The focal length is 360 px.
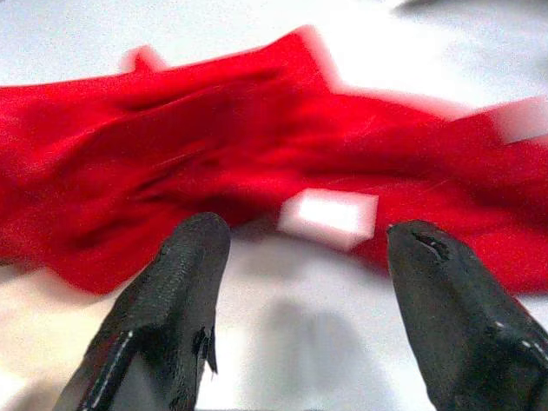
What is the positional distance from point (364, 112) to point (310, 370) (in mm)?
130

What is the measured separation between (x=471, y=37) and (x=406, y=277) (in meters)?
0.236

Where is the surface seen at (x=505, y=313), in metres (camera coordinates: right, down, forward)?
(0.040, 0.019, 0.060)

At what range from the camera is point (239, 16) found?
0.300 m

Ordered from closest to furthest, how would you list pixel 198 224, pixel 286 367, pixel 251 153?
pixel 198 224 < pixel 286 367 < pixel 251 153

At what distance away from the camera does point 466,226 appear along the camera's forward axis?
15.3 cm

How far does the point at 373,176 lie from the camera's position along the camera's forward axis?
0.177m

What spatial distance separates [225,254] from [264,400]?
0.204 feet

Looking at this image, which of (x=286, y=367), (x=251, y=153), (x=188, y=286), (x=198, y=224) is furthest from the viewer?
(x=251, y=153)

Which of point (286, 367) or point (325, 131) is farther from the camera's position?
point (325, 131)

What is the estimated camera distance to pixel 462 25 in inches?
10.15

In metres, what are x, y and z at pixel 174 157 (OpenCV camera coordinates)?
(-0.044, -0.021, 0.158)

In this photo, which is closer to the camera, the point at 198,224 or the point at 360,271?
the point at 198,224

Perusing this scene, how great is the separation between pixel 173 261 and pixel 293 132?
0.125 meters

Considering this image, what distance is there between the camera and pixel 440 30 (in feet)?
0.843

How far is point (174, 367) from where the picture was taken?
63 millimetres

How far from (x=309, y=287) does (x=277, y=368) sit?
0.035 meters

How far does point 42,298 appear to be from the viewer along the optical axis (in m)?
0.132

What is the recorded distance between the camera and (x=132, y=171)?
148 millimetres

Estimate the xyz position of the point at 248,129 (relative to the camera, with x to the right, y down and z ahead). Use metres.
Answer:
(-0.012, -0.037, 0.174)

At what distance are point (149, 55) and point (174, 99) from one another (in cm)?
15.0

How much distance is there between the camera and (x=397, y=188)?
0.560ft
